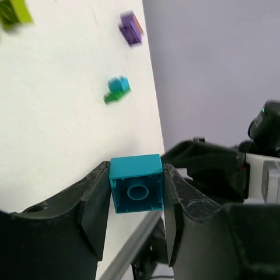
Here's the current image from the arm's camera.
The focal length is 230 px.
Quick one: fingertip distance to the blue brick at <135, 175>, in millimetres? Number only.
17
